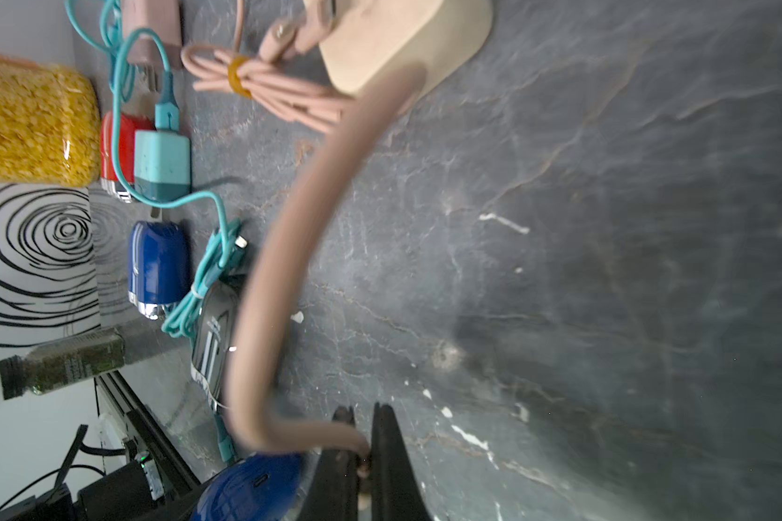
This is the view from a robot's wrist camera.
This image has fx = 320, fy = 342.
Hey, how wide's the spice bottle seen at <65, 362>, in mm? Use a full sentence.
Measured across, the spice bottle seen at <65, 362> comes to 50mm.

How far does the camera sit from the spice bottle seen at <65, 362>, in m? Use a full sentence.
Seen from the camera, the spice bottle seen at <65, 362> lies at a depth of 0.365m.

